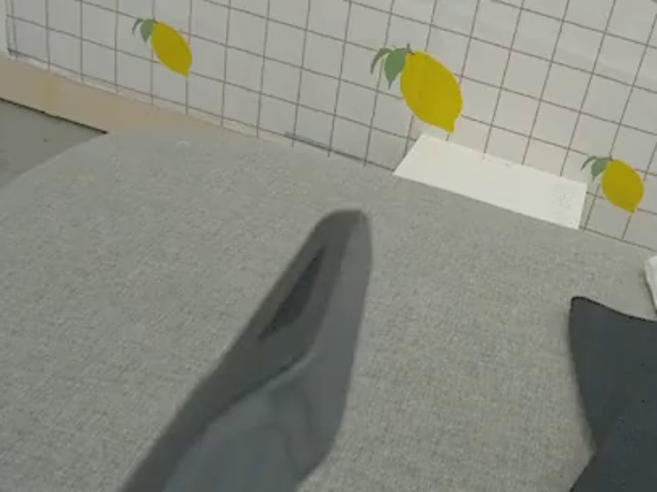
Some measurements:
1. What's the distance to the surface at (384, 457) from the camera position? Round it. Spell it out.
Thirty centimetres.
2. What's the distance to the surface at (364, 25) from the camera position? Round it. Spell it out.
Ninety-five centimetres.
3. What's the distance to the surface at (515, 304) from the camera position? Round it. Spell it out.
Thirty-nine centimetres.
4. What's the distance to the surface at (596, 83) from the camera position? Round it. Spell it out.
Eighty-eight centimetres.
